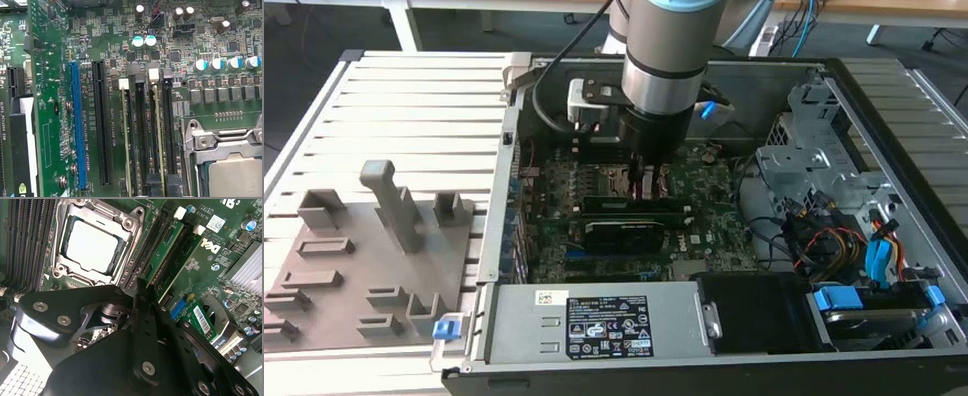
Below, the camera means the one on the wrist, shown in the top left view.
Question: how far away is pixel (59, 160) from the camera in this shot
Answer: Roughly 14.0 centimetres.

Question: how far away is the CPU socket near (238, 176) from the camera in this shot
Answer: Roughly 17.7 centimetres.

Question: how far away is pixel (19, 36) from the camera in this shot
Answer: Roughly 18.8 centimetres.

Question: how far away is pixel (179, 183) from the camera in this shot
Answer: Roughly 14.0 centimetres.

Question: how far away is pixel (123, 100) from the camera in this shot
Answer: Roughly 16.8 centimetres.

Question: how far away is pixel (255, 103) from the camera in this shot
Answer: Roughly 18.3 centimetres.

